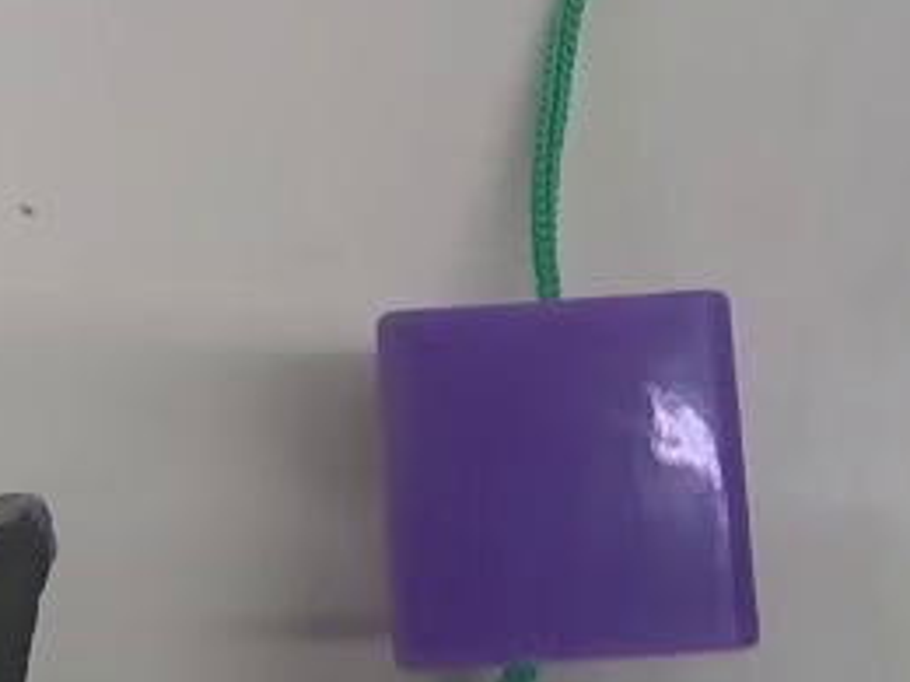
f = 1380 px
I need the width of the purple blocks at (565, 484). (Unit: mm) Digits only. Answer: 26
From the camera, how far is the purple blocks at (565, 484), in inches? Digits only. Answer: 4.0
